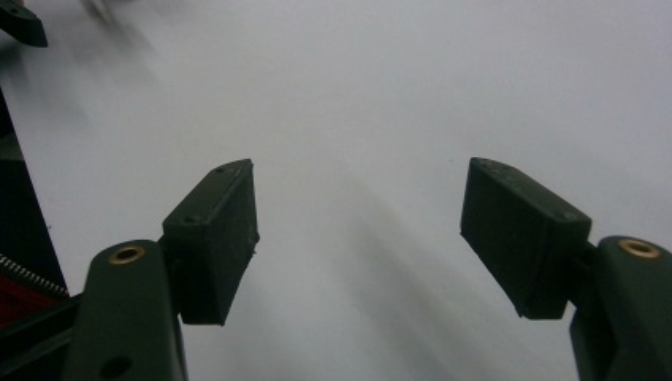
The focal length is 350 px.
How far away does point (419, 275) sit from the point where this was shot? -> 144 mm
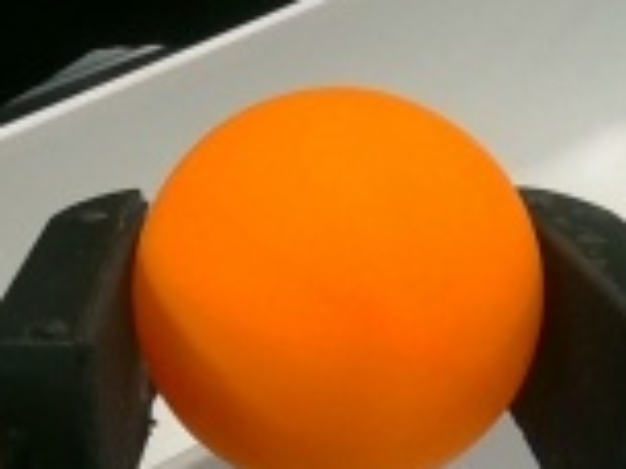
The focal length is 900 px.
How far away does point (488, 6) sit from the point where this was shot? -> 235 mm
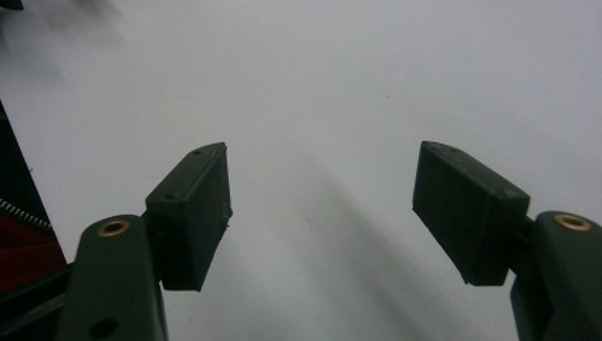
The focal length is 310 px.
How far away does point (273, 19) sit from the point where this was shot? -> 230 mm
